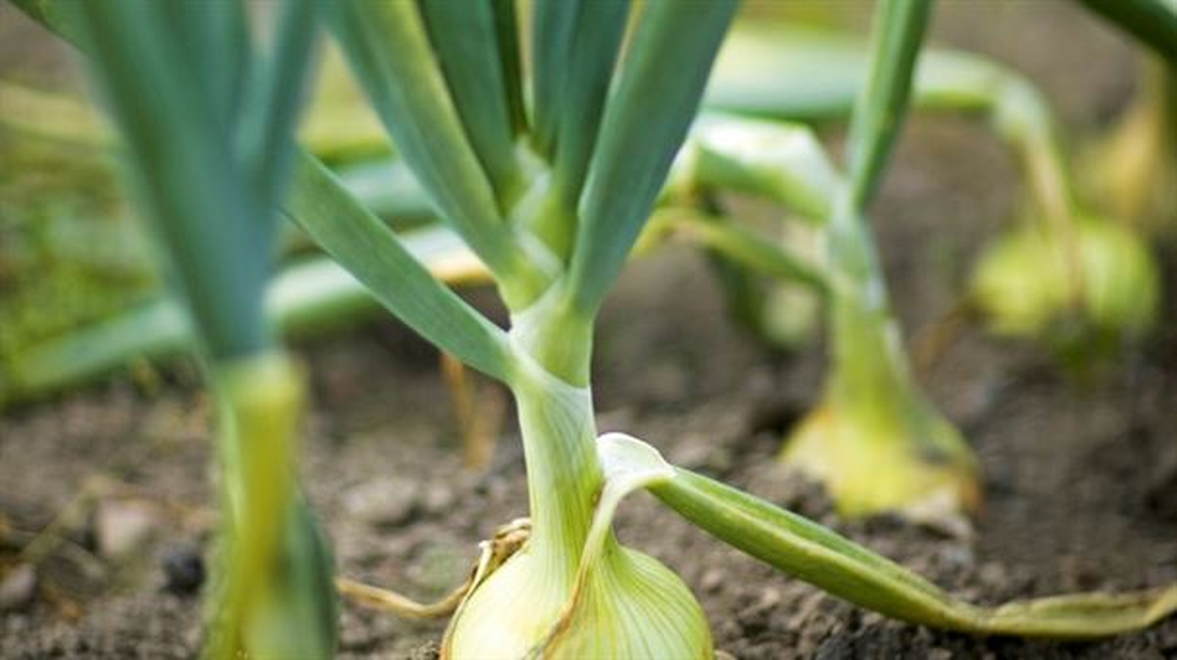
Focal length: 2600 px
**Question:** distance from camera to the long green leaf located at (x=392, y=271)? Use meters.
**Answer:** 0.708 m.

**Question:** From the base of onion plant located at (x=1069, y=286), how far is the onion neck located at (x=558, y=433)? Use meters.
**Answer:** 0.397 m.

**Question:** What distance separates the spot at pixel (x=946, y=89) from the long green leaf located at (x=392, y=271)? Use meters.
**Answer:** 0.414 m.

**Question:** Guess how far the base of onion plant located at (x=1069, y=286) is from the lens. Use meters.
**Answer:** 1.067 m.

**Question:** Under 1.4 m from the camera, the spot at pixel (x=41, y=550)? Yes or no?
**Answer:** Yes.

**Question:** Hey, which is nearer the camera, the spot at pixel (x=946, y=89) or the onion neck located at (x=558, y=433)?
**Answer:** The onion neck located at (x=558, y=433).

